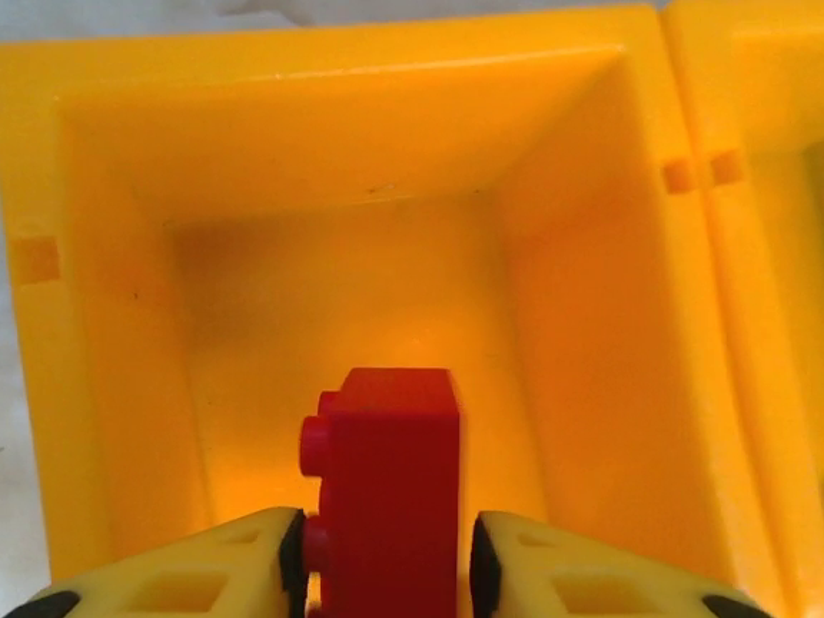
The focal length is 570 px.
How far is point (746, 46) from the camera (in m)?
0.114
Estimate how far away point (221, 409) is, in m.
0.160
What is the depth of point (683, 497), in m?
0.110
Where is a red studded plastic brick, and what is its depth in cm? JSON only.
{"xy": [381, 441], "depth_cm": 7.8}
